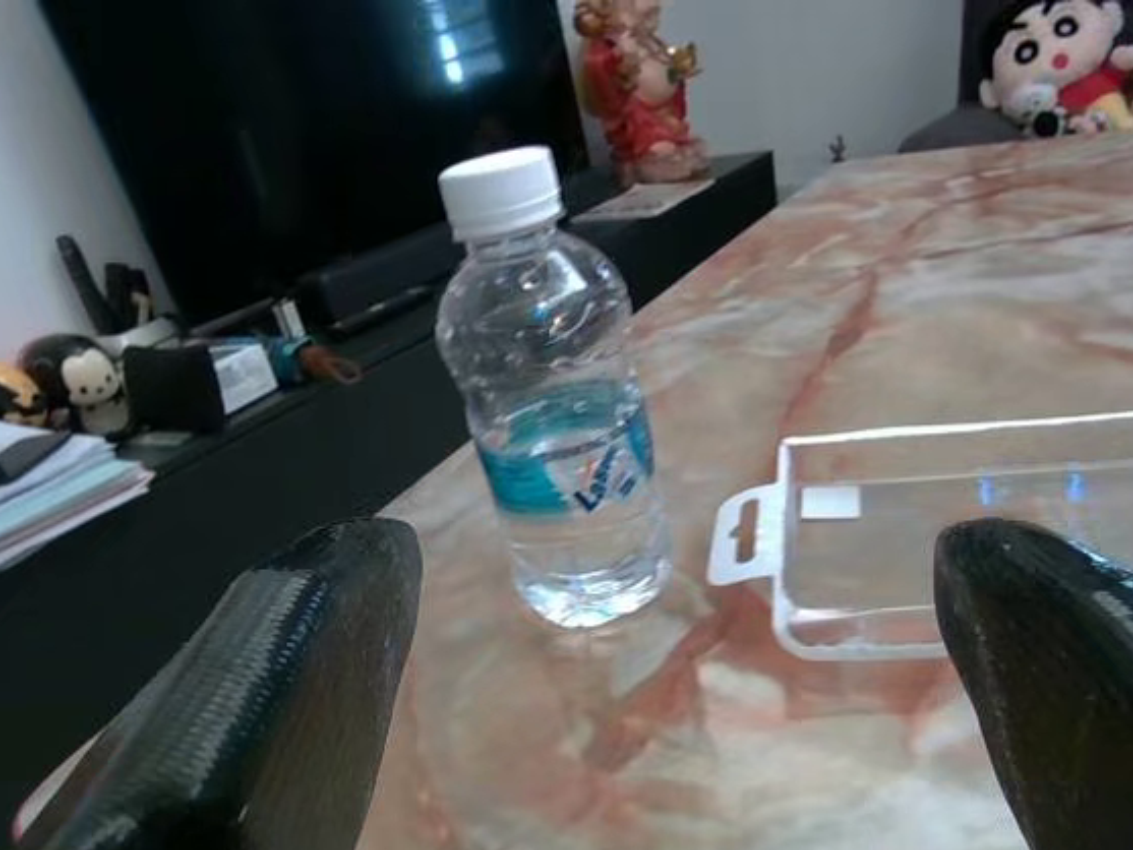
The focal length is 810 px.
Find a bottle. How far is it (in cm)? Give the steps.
Position in the image: (533, 326)
Endpoints: (481, 159), (627, 612)
Span in pixels = √((627 - 481)² + (612 - 159)²) = 476 px
Physical span ≈ 13.1 cm
Depth = focal length × physical span / span in pixels = 810 × 13.1 / 476 = 22.3 cm
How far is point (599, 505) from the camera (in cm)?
22.5
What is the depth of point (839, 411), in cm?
33.0
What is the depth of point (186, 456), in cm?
82.2
